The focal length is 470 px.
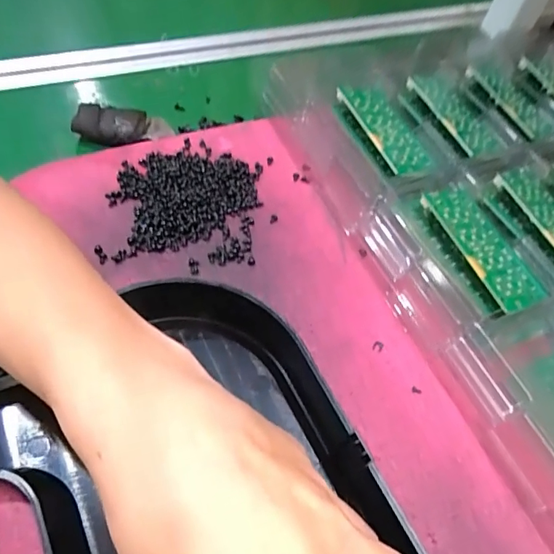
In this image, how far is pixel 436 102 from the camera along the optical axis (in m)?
0.383

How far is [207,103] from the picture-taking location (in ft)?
1.351

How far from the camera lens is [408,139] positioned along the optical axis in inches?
14.16

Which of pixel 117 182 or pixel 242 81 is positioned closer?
pixel 117 182

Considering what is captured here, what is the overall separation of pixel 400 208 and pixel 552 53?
29.4 cm

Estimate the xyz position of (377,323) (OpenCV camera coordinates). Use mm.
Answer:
(64, 30, 302)

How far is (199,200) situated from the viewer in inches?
13.02

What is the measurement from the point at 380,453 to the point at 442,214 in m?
0.156

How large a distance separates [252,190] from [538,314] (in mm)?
210

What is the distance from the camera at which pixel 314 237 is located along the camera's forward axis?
0.338 m

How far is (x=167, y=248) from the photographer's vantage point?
12.33 inches

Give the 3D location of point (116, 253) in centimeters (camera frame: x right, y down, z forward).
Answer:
(-10.2, -1.5, 30.3)

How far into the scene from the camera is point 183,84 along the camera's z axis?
0.406 m

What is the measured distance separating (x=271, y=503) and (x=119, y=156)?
277 millimetres

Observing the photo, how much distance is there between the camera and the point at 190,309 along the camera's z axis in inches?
10.41

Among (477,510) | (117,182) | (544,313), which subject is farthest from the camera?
(117,182)

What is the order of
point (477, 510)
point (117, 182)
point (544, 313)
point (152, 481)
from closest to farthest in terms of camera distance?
point (152, 481)
point (477, 510)
point (544, 313)
point (117, 182)

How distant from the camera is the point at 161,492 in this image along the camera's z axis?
0.149 meters

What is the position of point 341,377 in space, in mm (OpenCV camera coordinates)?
(38, 60, 282)

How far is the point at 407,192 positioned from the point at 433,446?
166 mm

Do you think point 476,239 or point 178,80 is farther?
point 178,80

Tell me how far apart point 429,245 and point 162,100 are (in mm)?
248

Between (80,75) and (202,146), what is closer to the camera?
(202,146)
